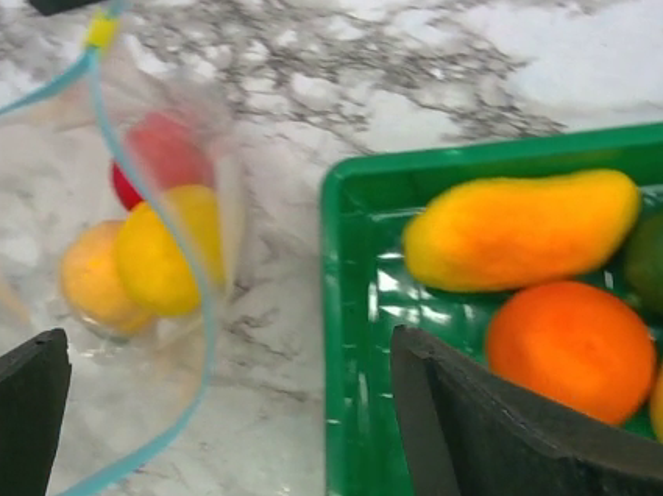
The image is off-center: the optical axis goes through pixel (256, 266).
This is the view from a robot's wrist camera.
What translation, in cm, carries the fingertip point onto the apple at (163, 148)? Express it along the camera axes: x right, y down, z forward. -> (-5.2, -9.2, 23.0)
